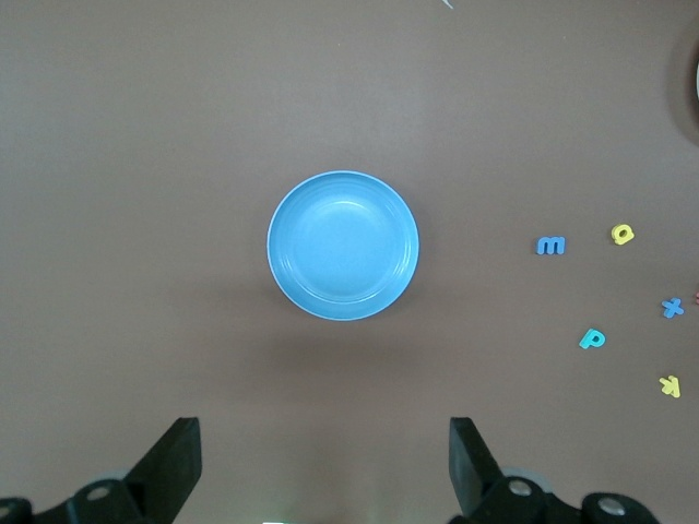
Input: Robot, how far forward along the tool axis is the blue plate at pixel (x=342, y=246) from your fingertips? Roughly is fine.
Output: 0.41 m
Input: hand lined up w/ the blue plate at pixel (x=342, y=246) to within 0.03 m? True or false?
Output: false
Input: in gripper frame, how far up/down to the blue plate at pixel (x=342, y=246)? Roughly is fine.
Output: up by 0.05 m
